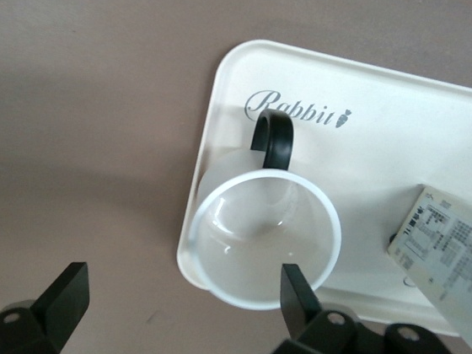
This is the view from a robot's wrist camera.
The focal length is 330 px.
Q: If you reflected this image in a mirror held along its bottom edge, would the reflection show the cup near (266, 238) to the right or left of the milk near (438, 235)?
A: left
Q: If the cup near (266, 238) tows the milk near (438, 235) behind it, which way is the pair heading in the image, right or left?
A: left
